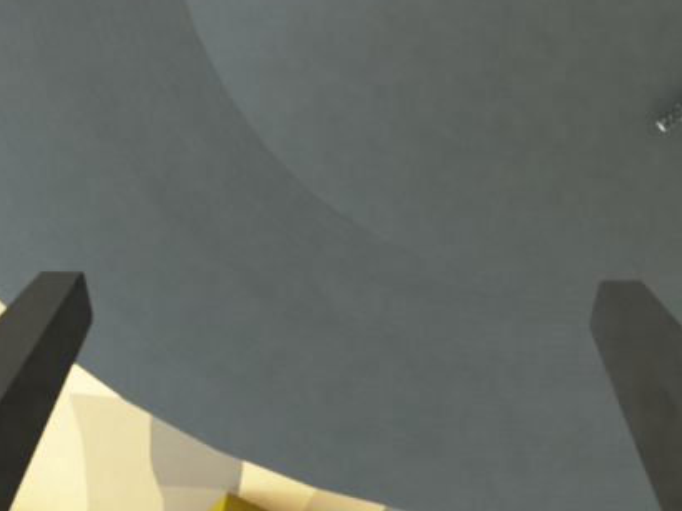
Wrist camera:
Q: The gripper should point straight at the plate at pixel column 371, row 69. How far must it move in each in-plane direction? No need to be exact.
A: right by 5 mm, then up by 16 mm
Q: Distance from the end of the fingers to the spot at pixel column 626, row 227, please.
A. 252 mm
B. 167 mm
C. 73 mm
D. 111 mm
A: C. 73 mm
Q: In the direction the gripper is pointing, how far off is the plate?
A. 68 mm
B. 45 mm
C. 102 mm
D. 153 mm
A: B. 45 mm
